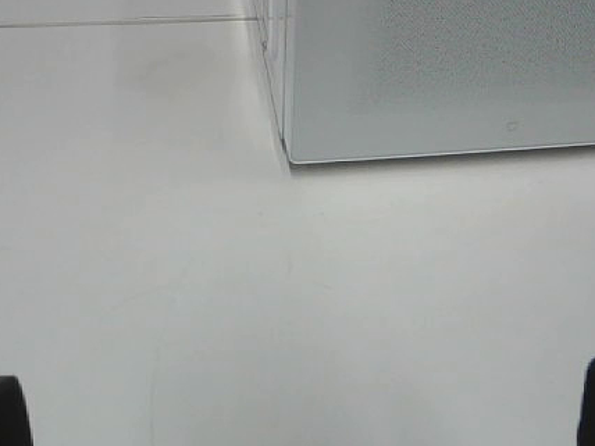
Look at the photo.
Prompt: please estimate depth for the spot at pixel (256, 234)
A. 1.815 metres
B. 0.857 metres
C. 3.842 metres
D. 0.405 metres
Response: D

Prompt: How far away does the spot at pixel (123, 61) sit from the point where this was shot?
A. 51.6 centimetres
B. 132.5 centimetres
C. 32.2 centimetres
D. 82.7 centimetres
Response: A

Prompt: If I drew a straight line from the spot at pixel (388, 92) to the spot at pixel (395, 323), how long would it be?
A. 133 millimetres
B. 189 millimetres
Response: A

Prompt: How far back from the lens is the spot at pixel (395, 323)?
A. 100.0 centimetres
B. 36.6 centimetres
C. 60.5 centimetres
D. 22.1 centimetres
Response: B

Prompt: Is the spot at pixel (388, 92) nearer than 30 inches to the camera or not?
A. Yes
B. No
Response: A

